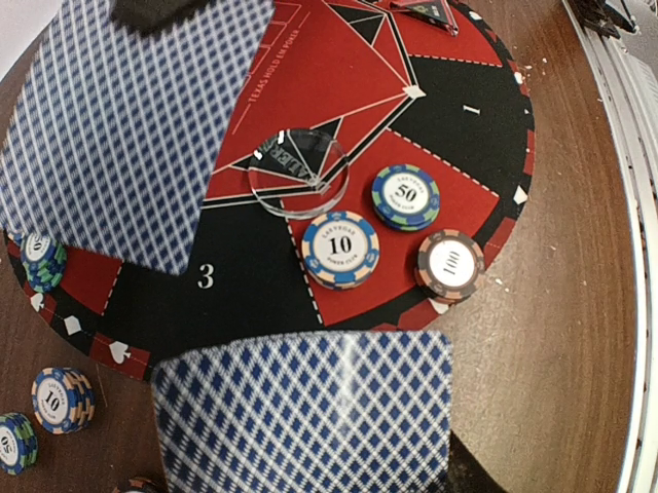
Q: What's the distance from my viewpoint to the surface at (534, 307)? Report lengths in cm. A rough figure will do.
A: Approx. 19 centimeters.
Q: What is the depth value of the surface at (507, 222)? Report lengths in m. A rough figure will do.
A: Approx. 0.20 meters.
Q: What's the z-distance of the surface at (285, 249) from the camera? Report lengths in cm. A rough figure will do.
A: Approx. 19 centimeters.
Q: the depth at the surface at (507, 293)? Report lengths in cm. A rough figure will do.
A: Approx. 19 centimeters.
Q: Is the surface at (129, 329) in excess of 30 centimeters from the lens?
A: No.
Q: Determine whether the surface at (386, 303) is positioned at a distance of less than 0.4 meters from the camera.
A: Yes.
